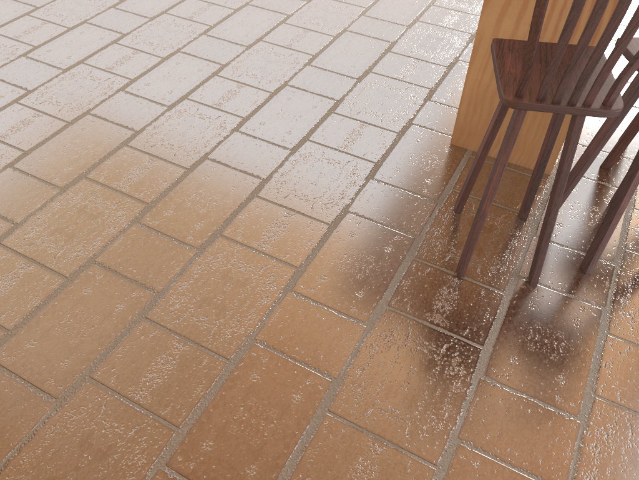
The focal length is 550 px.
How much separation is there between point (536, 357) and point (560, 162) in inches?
28.9

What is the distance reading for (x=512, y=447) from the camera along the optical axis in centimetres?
186

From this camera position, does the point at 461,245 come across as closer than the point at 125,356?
No

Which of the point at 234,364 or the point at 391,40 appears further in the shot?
the point at 391,40

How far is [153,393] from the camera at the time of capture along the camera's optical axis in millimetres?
1970

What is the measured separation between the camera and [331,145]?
9.77 ft

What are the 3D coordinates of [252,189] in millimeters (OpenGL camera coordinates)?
(-330, 250, -2725)

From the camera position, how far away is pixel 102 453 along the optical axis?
1821mm

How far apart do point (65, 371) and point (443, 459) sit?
1376 mm

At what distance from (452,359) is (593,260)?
31.1 inches

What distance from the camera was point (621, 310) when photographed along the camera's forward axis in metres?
2.26

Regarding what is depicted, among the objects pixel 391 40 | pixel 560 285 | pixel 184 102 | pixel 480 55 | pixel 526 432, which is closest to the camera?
pixel 526 432

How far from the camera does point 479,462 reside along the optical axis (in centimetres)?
182

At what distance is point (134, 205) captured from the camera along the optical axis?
8.63ft

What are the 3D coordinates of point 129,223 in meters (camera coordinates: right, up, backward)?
(-0.87, 0.08, -2.55)

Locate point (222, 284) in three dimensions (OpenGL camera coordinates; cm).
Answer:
(-41, -19, -231)

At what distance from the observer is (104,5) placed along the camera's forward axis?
13.4 feet

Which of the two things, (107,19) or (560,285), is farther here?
(107,19)

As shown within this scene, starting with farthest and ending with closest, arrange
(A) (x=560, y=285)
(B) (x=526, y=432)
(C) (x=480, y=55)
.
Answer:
(C) (x=480, y=55) > (A) (x=560, y=285) > (B) (x=526, y=432)

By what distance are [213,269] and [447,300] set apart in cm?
100

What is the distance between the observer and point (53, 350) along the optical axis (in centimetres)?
208

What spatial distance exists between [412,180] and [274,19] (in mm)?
1925

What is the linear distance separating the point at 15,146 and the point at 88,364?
1.49 meters
